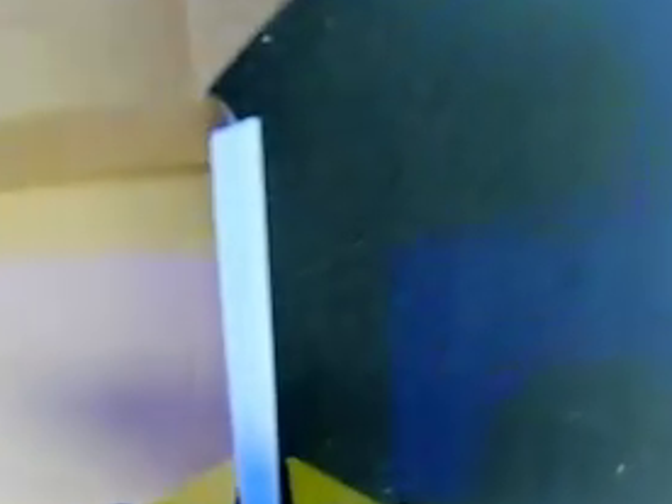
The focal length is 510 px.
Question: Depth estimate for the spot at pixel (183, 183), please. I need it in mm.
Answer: ~97 millimetres.

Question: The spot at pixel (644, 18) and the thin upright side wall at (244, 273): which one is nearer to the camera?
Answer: The thin upright side wall at (244, 273).

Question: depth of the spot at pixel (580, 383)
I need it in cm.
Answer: ~11.7 centimetres.

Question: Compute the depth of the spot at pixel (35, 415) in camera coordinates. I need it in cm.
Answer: ~10.4 centimetres.

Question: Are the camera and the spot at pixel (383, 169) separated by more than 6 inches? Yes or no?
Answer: No.

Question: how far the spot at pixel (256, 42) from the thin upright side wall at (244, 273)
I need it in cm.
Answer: ~6.1 centimetres.

